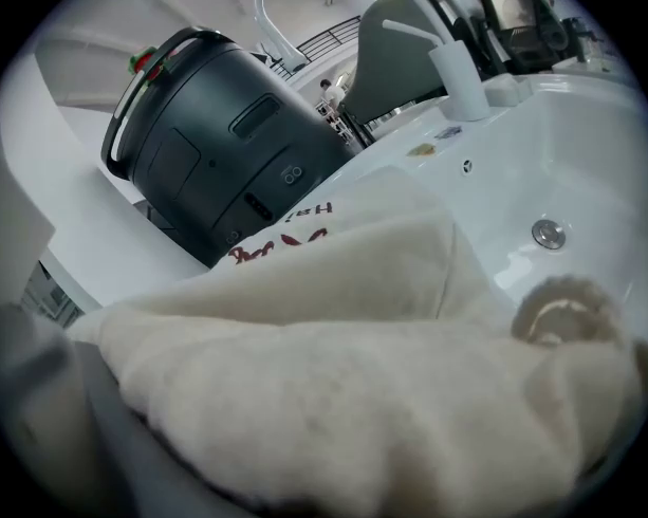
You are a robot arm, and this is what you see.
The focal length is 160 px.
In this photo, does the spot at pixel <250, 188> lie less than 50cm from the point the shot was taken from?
yes
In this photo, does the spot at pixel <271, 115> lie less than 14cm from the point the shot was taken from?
no
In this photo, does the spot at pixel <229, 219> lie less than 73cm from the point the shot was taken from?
yes
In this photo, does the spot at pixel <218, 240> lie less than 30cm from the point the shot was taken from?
no
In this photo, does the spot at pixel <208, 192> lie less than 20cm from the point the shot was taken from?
no
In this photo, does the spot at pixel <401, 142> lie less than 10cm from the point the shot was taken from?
no
